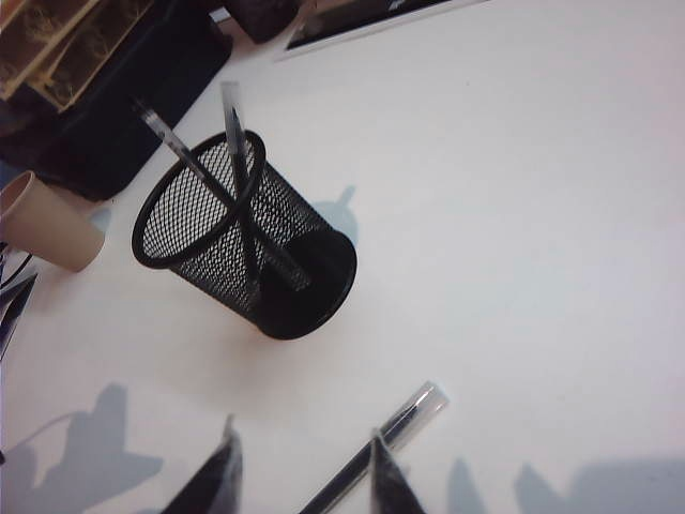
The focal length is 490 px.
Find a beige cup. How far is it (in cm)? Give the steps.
Pixel: (48, 225)
Edges: (28, 252), (65, 201)
Apparent span = √((65 − 28)² + (252 − 201)²) = 63 px
True span ≈ 6.1 cm
Distance from the camera = focal length × true span / apparent span = 490 × 6.1 / 63 = 47.4 cm
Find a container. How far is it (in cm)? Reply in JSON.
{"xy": [241, 241], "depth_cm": 24.1}
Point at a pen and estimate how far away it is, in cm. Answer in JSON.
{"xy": [398, 433], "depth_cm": 22.7}
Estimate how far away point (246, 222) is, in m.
0.237
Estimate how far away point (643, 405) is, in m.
0.182
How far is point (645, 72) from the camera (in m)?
0.268
